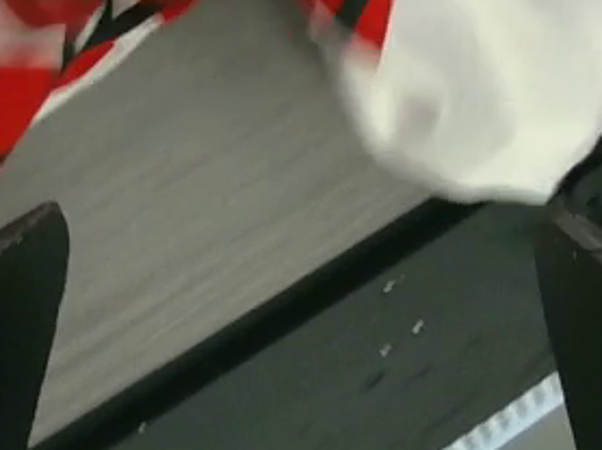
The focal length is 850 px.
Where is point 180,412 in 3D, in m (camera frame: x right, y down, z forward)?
(-0.051, 0.079, 0.378)

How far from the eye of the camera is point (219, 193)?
34.6cm

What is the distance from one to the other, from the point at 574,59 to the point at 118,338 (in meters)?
0.219

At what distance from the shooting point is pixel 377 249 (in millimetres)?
381

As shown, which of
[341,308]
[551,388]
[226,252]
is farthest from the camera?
[551,388]

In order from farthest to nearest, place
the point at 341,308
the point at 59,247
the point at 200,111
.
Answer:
the point at 341,308
the point at 200,111
the point at 59,247

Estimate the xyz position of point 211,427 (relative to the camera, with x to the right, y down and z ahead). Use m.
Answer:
(-0.039, 0.087, 0.386)

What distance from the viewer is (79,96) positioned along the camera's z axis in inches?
12.38

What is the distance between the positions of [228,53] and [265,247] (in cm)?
8.5

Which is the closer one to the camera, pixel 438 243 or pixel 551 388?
pixel 438 243

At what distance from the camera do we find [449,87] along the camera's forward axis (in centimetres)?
32.4

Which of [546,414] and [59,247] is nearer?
[59,247]

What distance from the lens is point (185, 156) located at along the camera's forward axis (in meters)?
0.336

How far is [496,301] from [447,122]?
11.4 cm

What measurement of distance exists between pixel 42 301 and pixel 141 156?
0.196 meters

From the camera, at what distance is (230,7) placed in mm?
317

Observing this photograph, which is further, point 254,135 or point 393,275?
point 393,275

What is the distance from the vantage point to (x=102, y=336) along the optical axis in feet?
1.165

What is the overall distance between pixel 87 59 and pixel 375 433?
0.230 metres

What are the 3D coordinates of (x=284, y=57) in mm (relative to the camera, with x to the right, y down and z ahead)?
(-6, -66, 332)

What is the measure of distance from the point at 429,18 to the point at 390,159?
7.1 centimetres

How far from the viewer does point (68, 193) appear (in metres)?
0.327

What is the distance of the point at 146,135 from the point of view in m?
0.328
